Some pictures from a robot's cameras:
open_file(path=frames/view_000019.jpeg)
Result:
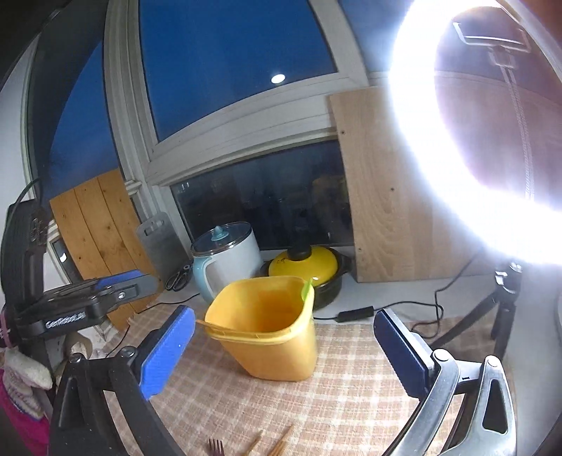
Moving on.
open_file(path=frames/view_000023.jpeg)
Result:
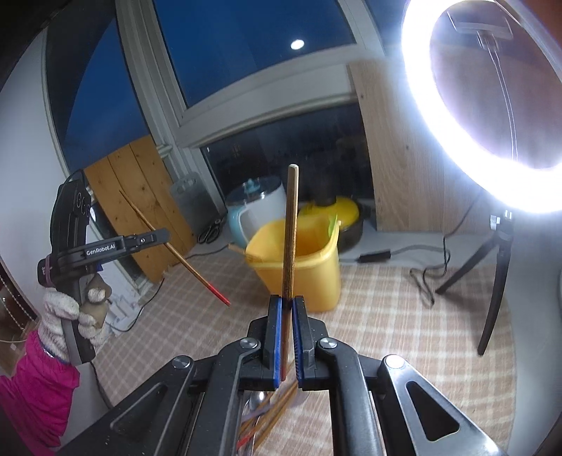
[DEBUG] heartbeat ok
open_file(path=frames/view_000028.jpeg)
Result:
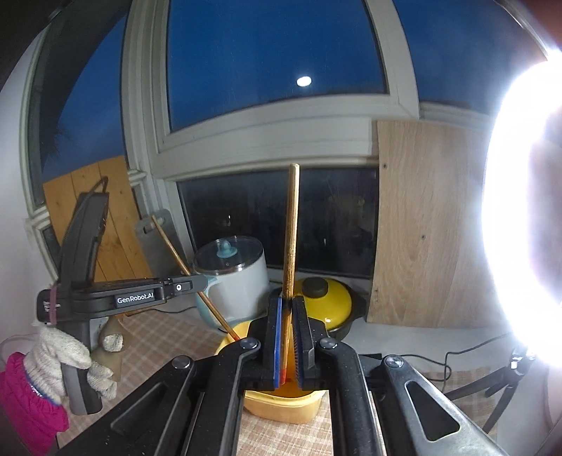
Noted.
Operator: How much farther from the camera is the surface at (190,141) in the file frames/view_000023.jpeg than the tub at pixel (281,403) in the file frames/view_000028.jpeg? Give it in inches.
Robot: 18.6
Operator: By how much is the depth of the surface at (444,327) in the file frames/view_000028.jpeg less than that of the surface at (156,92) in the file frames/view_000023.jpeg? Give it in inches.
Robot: 7.3
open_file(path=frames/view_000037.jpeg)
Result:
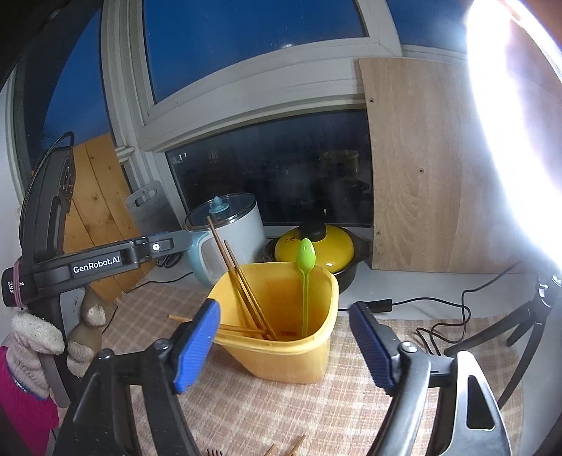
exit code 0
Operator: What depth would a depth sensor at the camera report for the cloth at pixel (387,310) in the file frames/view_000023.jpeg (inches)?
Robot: 13.0
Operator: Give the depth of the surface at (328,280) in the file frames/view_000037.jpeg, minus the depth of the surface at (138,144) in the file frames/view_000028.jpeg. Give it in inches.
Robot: -11.2
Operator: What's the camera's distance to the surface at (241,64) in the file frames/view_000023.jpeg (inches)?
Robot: 17.5
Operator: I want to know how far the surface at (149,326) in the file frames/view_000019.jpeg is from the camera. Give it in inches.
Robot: 19.3
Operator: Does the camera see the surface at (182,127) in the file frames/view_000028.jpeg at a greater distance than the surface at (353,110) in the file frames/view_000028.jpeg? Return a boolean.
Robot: true
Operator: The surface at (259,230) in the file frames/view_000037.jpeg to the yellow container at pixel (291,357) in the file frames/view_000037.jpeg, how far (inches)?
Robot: 12.7
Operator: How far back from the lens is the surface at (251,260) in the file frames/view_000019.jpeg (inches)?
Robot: 20.4
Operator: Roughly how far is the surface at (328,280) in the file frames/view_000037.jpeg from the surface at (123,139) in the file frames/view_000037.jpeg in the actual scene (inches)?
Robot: 28.1
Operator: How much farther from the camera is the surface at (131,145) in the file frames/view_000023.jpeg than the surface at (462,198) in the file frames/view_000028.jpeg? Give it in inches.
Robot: 9.4
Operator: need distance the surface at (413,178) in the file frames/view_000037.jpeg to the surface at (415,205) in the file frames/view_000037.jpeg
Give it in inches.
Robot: 1.9
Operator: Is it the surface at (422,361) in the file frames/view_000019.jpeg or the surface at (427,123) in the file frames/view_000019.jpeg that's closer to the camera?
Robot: surface at (422,361) in the file frames/view_000019.jpeg
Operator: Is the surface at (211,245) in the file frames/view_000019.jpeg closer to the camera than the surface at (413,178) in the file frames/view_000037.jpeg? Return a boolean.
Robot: false
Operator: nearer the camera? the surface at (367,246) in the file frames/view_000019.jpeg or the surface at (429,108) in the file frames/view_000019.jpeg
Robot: surface at (429,108) in the file frames/view_000019.jpeg
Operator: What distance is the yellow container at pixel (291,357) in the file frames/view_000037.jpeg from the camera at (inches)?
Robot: 7.4
